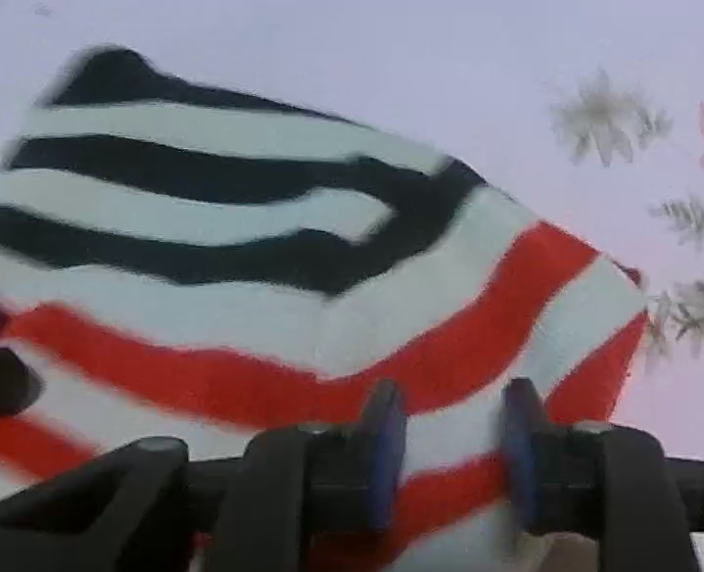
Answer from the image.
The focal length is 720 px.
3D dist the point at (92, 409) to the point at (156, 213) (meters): 0.071
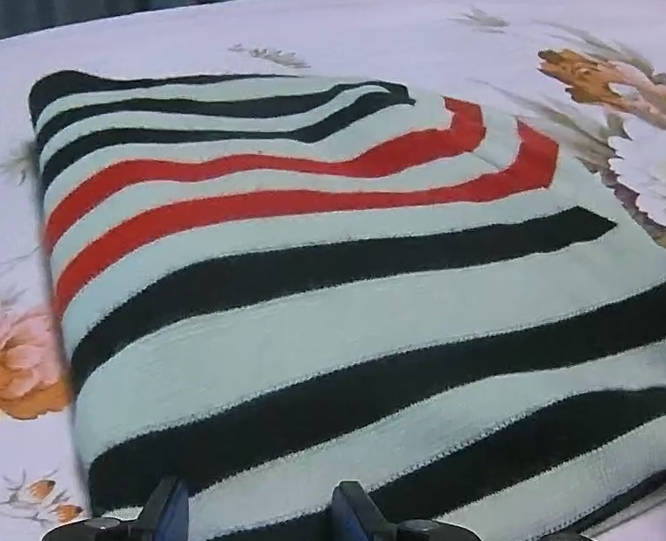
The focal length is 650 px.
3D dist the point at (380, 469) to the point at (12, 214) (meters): 0.231
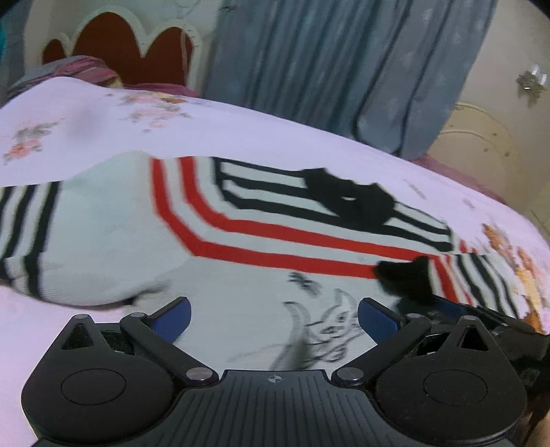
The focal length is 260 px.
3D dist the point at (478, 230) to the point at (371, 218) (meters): 0.344
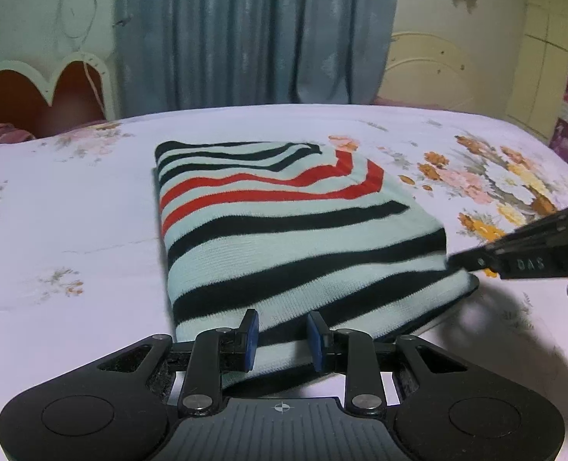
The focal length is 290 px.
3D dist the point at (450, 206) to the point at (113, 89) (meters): 1.630
